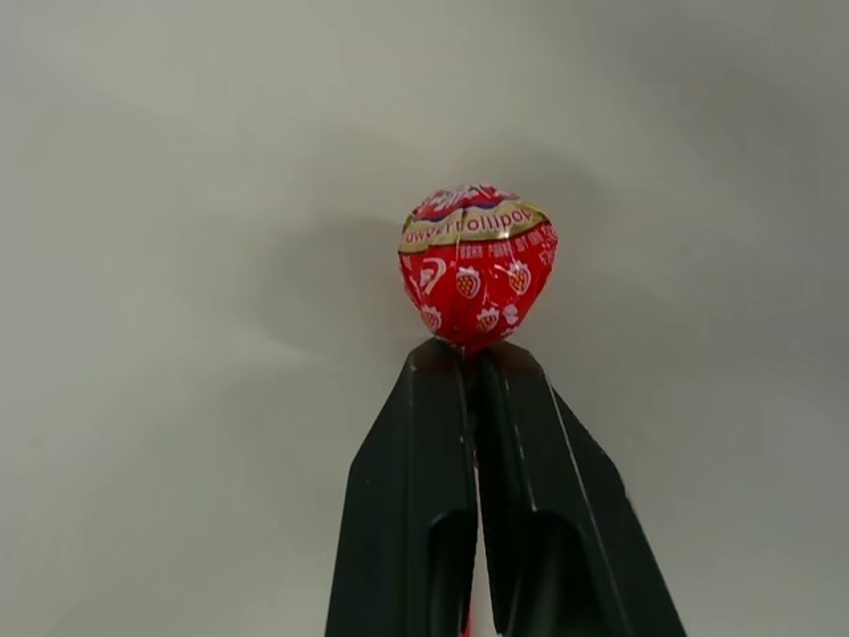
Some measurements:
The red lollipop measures 26 mm across.
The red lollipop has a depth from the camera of 82 mm.
